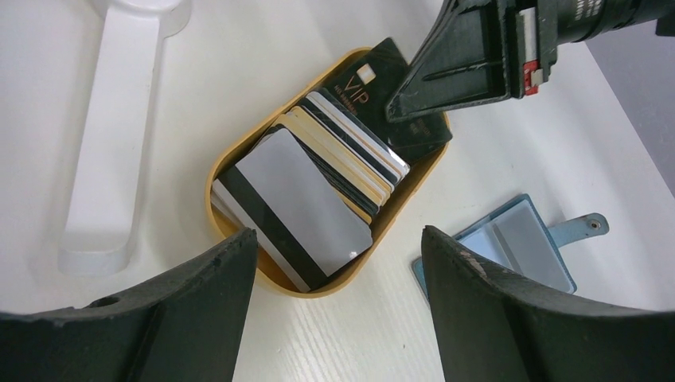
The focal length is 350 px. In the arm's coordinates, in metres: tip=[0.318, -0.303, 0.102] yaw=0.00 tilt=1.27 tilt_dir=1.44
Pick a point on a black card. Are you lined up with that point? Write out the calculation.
Black card: pixel (364, 87)
Going straight down, the gripper lands at: (299, 258)
Offset right in the image ≈ 0.037 m
Offset up in the image ≈ 0.117 m
Image right, in the arm's axes = (cos(yaw), sin(yaw)) = (cos(0.00), sin(0.00)) = (1.000, 0.000)
Image up, in the arm's axes = (-sin(yaw), cos(yaw)) = (0.000, 1.000)
Move = offset right × image right + offset up × image up = 0.037 × (1.000, 0.000) + 0.117 × (0.000, 1.000) = (0.037, 0.117) m
Goal = tip + move = (0.318, -0.303) + (0.037, 0.117) = (0.355, -0.186) m
Length of the move = √(0.037² + 0.117²) = 0.123 m
Lined up (within 0.02 m)? 0.123 ≥ 0.02, so no
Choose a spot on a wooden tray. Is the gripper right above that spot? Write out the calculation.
Wooden tray: pixel (271, 276)
Going straight down, the gripper lands at: (299, 258)
Offset right in the image ≈ -0.014 m
Offset up in the image ≈ -0.010 m
Image right, in the arm's axes = (cos(yaw), sin(yaw)) = (cos(0.00), sin(0.00)) = (1.000, 0.000)
Image up, in the arm's axes = (-sin(yaw), cos(yaw)) = (0.000, 1.000)
Move = offset right × image right + offset up × image up = -0.014 × (1.000, 0.000) + (-0.010) × (0.000, 1.000) = (-0.014, -0.010) m
Goal = tip + move = (0.318, -0.303) + (-0.014, -0.010) = (0.304, -0.313) m
Length of the move = √((-0.014)² + (-0.010)²) = 0.017 m
Lined up (within 0.02 m)? 0.017 < 0.02, so yes
